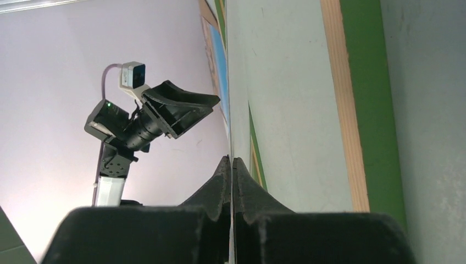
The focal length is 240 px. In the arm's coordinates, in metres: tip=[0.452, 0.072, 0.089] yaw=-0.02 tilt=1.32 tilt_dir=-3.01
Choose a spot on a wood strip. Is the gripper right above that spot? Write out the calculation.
Wood strip: at (332, 16)
Where the gripper would land: (346, 132)
Gap right in the image ≈ -0.035 m
Gap up in the image ≈ 0.065 m
Image right, in the arm's axes = (cos(yaw), sin(yaw)) = (cos(-0.02), sin(-0.02)) = (1.000, -0.020)
Image up, in the arm's axes = (-sin(yaw), cos(yaw)) = (0.020, 1.000)
Move = gap right * image right + gap up * image up = -0.035 * (1.000, -0.020) + 0.065 * (0.020, 1.000) = (-0.034, 0.066) m
Goal = tip + move = (0.452, 0.072) + (-0.034, 0.066) = (0.418, 0.138) m
Length of the move = sqrt((-0.034)^2 + 0.066^2) = 0.074 m
Lined up (within 0.02 m)? 0.074 >= 0.02, so no
